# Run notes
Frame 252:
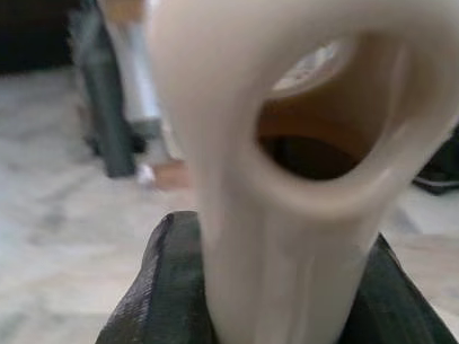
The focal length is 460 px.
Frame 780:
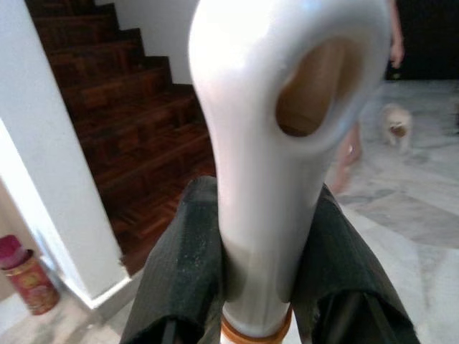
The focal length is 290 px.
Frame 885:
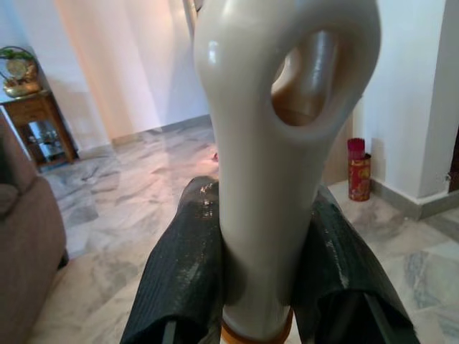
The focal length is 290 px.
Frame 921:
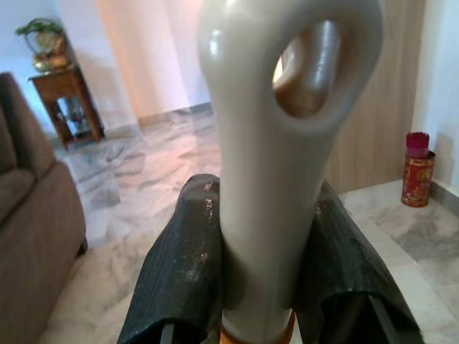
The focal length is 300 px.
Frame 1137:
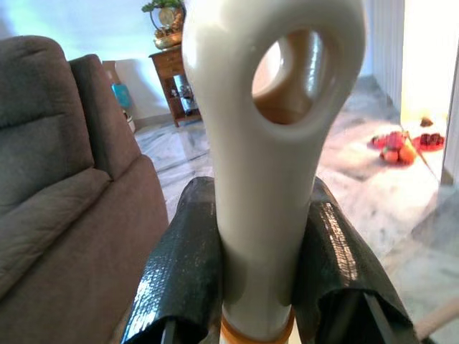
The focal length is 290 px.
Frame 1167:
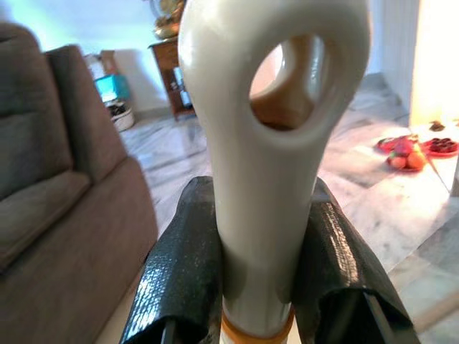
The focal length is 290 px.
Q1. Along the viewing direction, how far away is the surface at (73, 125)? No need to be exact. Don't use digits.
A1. Eight hundred forty-four millimetres.

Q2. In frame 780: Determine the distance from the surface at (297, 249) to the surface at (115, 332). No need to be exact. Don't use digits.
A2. One thousand ninety-two millimetres.

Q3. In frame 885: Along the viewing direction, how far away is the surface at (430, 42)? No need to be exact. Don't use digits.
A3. Nine hundred sixty-five millimetres.

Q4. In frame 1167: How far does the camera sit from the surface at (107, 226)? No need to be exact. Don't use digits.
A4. Eight hundred seventy-four millimetres.

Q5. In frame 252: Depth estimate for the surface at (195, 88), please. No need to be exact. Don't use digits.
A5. Fifty-three millimetres.

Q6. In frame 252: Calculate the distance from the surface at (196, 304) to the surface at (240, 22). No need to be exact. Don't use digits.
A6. Thirty-seven millimetres.

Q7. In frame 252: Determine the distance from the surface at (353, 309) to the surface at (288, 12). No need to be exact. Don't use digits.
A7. Forty-two millimetres.

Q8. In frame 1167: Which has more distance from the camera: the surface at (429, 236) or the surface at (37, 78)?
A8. The surface at (429, 236).

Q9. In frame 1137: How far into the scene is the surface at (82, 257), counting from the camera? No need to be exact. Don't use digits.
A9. Eight hundred four millimetres.

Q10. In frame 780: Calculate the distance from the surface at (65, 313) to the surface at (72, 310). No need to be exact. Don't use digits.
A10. Twenty-six millimetres.

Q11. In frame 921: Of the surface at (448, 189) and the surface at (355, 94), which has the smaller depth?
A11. The surface at (355, 94).

